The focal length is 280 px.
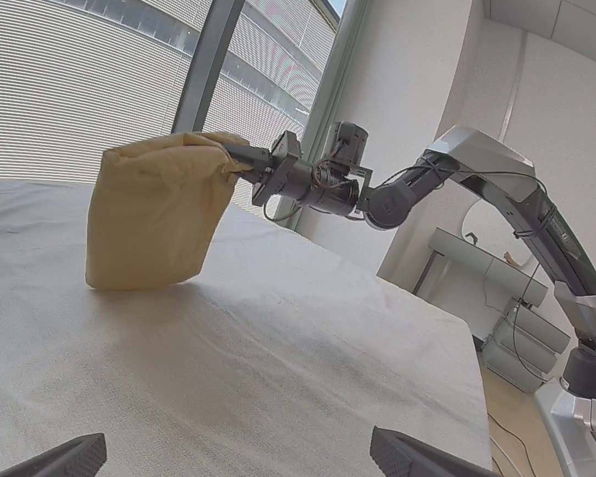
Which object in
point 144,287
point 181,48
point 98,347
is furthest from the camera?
point 181,48

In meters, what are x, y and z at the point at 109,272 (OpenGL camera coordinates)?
(-0.246, -0.037, -0.319)

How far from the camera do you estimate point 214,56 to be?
4.314 ft

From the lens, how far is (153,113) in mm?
1281

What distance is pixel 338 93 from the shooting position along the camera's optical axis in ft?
6.881

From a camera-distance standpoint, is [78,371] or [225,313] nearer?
[78,371]

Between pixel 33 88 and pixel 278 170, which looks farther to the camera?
pixel 33 88

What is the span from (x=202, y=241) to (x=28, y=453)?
33.7 centimetres

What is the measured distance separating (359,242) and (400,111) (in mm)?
994

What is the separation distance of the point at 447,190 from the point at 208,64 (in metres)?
2.133

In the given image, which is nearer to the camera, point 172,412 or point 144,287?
point 172,412

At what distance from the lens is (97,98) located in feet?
3.285

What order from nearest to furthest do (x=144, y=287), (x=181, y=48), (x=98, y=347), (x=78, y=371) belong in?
1. (x=78, y=371)
2. (x=98, y=347)
3. (x=144, y=287)
4. (x=181, y=48)

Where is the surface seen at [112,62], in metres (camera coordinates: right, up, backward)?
(-0.754, 0.820, -1.000)

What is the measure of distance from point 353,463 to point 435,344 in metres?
0.530

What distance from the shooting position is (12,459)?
9.2 cm

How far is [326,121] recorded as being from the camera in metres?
2.102

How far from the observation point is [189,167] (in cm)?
30.1

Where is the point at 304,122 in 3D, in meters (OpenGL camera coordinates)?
(0.069, 0.867, -2.129)

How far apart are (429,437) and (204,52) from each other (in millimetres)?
1730

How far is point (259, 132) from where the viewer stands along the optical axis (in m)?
1.830

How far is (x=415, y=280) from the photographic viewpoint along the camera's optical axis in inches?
101.09

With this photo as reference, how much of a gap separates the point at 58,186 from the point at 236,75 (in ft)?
3.769
